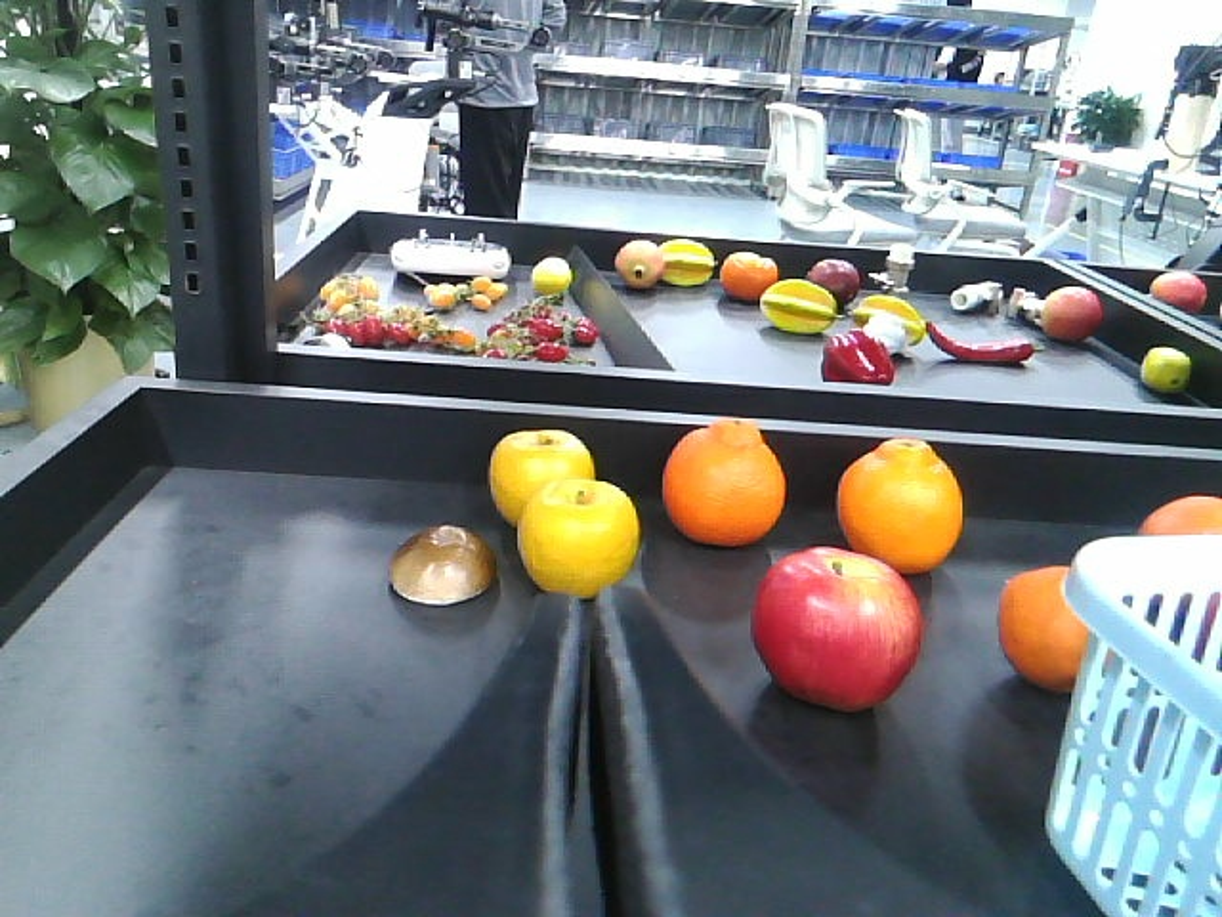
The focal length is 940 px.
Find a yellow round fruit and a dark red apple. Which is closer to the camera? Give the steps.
Yellow round fruit: at (579, 526), depth ~ 62.4 cm
Dark red apple: at (1072, 316), depth ~ 135.6 cm
Comparison: 62.4 < 135.6
Answer: yellow round fruit
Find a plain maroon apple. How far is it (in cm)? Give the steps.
Location: (837, 625)
Opposite edges: (816, 704), (856, 554)
Apparent size = sqrt((856 - 816)**2 + (704 - 554)**2) = 155 px
True size ~ 9.0 cm
Distance = focal length * true size / apparent size = 940 * 9.0 / 155 = 54.6 cm
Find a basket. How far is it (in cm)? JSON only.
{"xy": [1135, 807], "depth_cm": 40.7}
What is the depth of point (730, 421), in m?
0.74
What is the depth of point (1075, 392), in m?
1.18
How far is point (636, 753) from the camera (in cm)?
8.0
